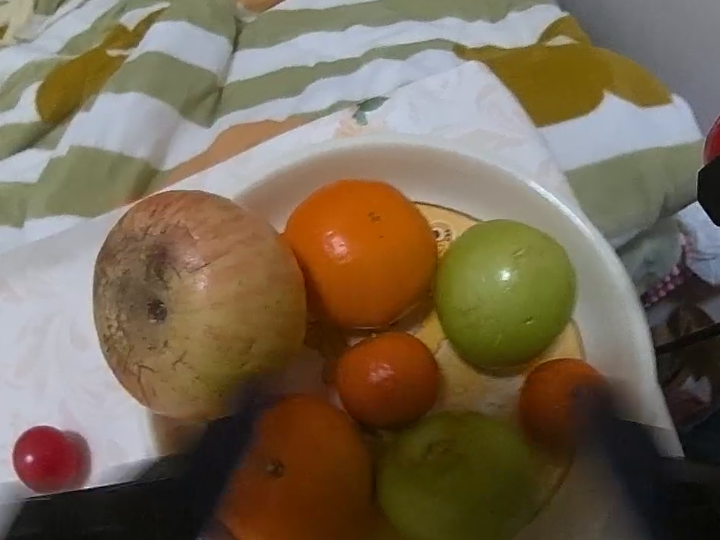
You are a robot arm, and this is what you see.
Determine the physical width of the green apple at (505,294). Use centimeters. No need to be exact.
It measures about 5 cm.
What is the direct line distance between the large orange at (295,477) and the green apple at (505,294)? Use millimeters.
The distance is about 91 mm.
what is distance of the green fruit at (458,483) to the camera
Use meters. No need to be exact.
Approximately 0.12 m.
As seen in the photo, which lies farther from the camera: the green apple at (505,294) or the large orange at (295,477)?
The green apple is farther.
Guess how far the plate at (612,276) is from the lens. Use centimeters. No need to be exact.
Depth: 18 cm.
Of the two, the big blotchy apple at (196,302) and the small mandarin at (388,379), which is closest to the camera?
The big blotchy apple.
